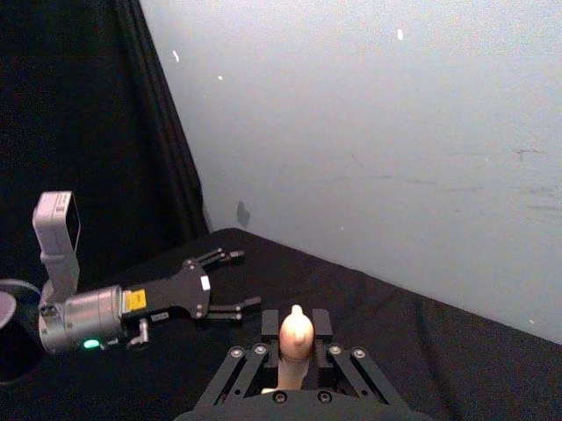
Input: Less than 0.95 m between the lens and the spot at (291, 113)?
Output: yes
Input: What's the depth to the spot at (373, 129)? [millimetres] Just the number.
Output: 482
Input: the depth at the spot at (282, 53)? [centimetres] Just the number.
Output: 56.5
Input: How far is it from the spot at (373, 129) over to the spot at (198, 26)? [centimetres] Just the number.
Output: 47.3
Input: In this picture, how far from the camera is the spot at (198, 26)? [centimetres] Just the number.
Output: 72.3
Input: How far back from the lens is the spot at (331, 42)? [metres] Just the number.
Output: 0.485
